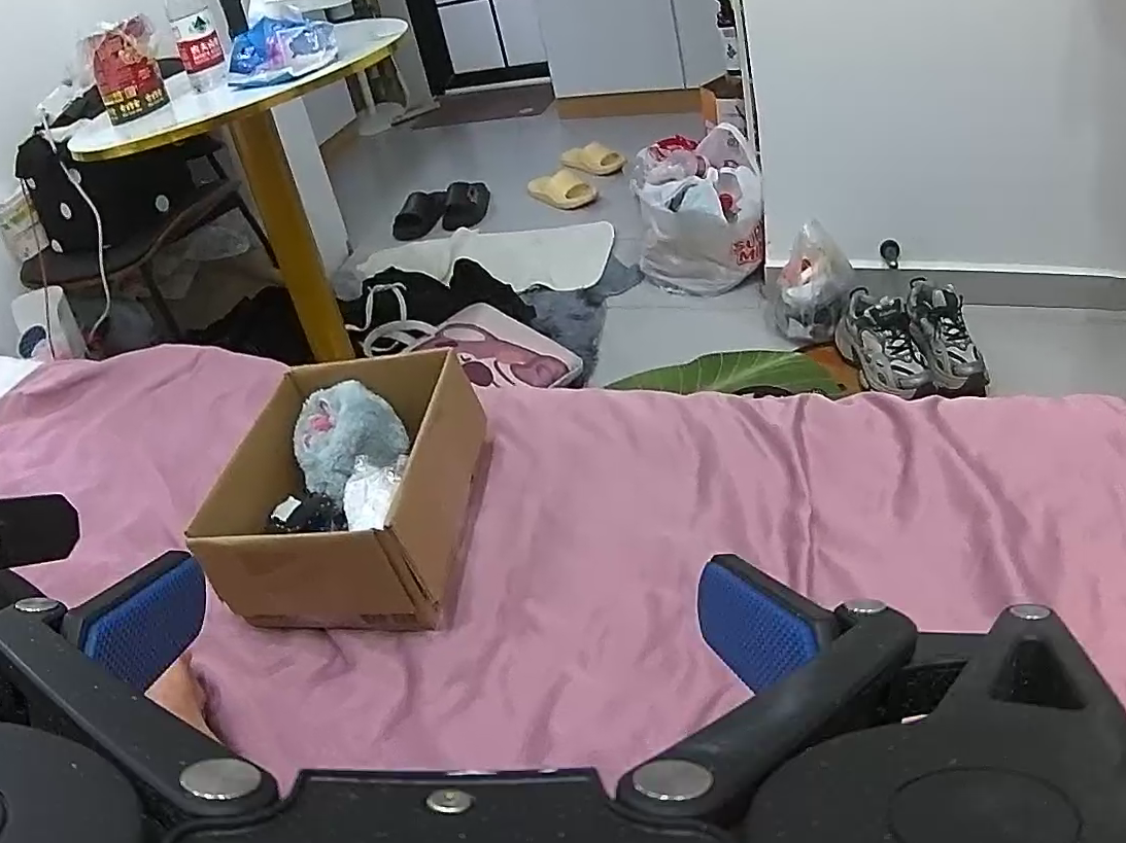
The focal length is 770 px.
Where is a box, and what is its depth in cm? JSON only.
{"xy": [325, 581], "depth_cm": 45.5}
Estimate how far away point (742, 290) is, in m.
1.495
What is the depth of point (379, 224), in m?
2.223
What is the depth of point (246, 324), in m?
1.555
